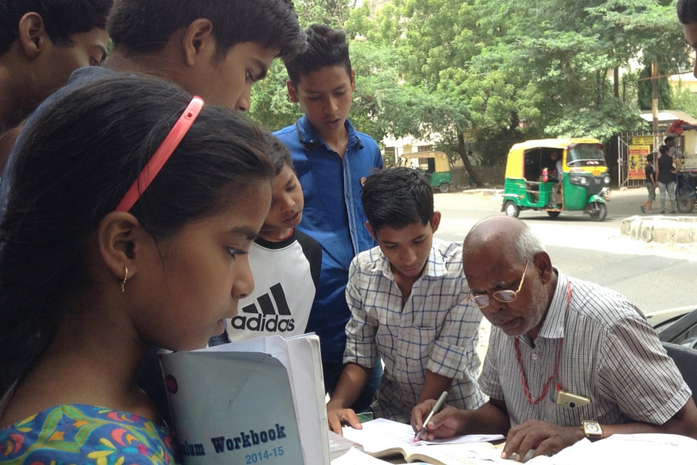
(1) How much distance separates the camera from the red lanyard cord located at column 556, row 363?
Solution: Approximately 191 centimeters.
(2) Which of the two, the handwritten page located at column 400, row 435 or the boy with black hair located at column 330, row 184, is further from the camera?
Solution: That would be the boy with black hair.
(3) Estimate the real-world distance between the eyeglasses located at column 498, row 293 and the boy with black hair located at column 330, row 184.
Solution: Roughly 58 centimeters.
